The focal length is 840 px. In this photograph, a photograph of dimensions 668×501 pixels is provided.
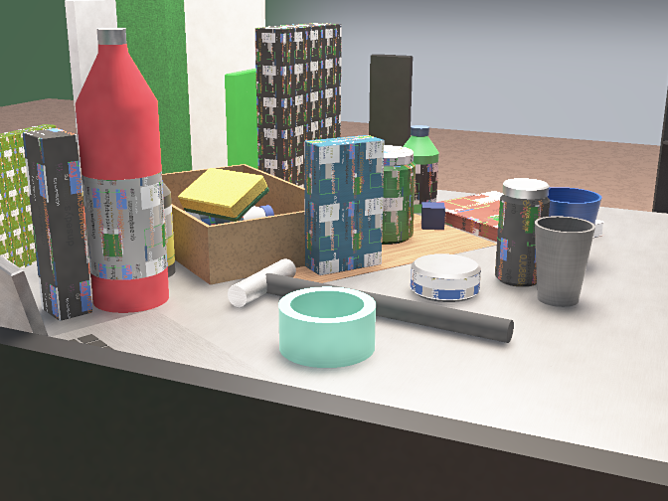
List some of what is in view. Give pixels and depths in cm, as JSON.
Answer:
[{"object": "sponge", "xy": [224, 194], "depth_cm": 113.2}, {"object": "box", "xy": [296, 93], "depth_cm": 140.3}, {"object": "cup", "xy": [562, 258], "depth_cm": 96.1}]

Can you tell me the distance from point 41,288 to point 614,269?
0.721 meters

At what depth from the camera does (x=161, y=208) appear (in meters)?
0.963

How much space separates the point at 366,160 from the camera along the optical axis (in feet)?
3.503

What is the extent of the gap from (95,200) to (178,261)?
221mm

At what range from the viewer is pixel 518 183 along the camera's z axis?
1031mm

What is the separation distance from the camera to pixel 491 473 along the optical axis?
40.1 cm

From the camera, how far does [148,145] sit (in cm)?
92.4

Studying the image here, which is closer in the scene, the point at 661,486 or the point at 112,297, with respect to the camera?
the point at 661,486

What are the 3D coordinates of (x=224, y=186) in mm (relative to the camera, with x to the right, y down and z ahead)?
(-150, -87, 1149)

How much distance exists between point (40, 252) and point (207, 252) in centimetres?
19.7

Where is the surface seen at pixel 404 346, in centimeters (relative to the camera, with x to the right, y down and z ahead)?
(7.3, 10.0, 87.8)

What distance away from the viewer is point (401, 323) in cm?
93.6

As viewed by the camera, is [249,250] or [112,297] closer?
[112,297]

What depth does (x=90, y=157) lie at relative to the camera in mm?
914

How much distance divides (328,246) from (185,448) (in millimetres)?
617

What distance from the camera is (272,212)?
124.3 cm

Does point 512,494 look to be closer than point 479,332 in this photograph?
Yes
